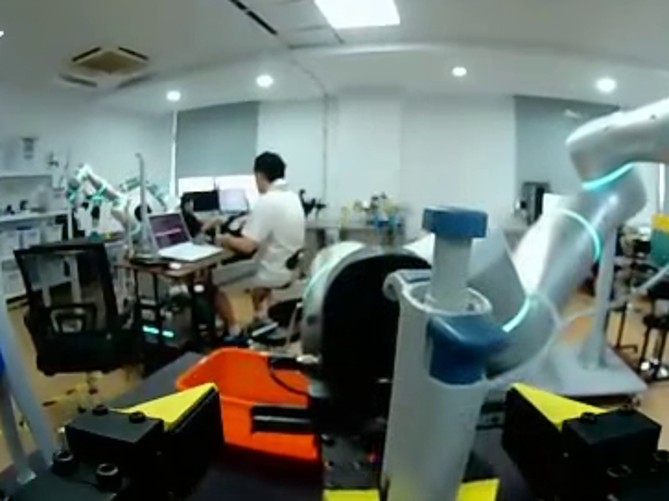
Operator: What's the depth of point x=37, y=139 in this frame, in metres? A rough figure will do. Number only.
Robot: 3.6
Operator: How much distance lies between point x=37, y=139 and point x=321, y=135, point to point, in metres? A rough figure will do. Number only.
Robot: 3.9
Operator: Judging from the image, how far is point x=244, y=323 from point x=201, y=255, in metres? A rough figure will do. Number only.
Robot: 0.9
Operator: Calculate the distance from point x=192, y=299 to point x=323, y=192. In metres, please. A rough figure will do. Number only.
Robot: 3.2
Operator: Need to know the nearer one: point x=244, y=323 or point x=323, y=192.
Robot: point x=244, y=323
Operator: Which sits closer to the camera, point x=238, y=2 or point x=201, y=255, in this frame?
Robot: point x=201, y=255
